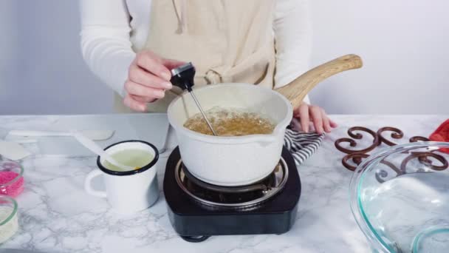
- Which of the black-handled kitchen thermometer located at <187, 83> or the metal scrollwork trivet located at <378, 141> is the shorter distance from the camera?
= black-handled kitchen thermometer
- Which of the white spatula located at <55, 133> or the electric hot plate located at <231, 202> is the shorter distance from the camera?
= electric hot plate
- length the white spatula located at <55, 133> please
Report lengths in centimeters. Digits only.
= 19.3
- how wide is the white saucepan located at <244, 148>, more than 8.8 cm? Write 1 for yes and 0 for no.
= 1
- Is the white enamel mug located at <127, 181>'s width under 20 cm? Write 1 for yes and 0 for no.
= 1
- The white enamel mug located at <127, 181> — depth? Report lengths in centimeters. Digits only.
= 92.4
